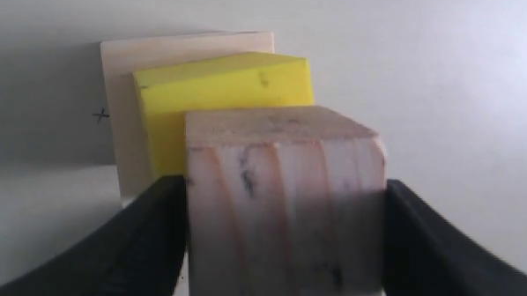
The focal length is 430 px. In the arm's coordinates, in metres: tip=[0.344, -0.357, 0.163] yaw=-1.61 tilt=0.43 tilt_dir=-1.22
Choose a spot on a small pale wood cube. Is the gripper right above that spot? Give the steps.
Small pale wood cube: pixel (286, 181)
Going straight down, the gripper lands at: (286, 209)
Offset right in the image ≈ -0.006 m
Offset up in the image ≈ 0.015 m
Image right, in the arm's axes = (cos(yaw), sin(yaw)) = (cos(-1.61), sin(-1.61)) = (-0.039, -0.999)
Image up, in the arm's axes = (-sin(yaw), cos(yaw)) = (0.999, -0.039)
Move = offset right * image right + offset up * image up = -0.006 * (-0.039, -0.999) + 0.015 * (0.999, -0.039) = (0.015, 0.005) m
Target = tip + move = (0.344, -0.357) + (0.015, 0.005) = (0.359, -0.352) m
Distance to move = sqrt(0.015^2 + 0.005^2) = 0.016 m
Lined up (within 0.02 m)? 0.016 < 0.02, so yes
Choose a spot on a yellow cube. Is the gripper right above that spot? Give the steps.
Yellow cube: pixel (245, 80)
Going straight down, the gripper lands at: (286, 209)
Offset right in the image ≈ 0.002 m
Offset up in the image ≈ 0.030 m
Image right, in the arm's axes = (cos(yaw), sin(yaw)) = (cos(-1.61), sin(-1.61)) = (-0.039, -0.999)
Image up, in the arm's axes = (-sin(yaw), cos(yaw)) = (0.999, -0.039)
Move = offset right * image right + offset up * image up = 0.002 * (-0.039, -0.999) + 0.030 * (0.999, -0.039) = (0.030, -0.003) m
Target = tip + move = (0.344, -0.357) + (0.030, -0.003) = (0.374, -0.360) m
Distance to move = sqrt(0.030^2 + (-0.003)^2) = 0.030 m
Lined up (within 0.02 m)? 0.030 >= 0.02, so no
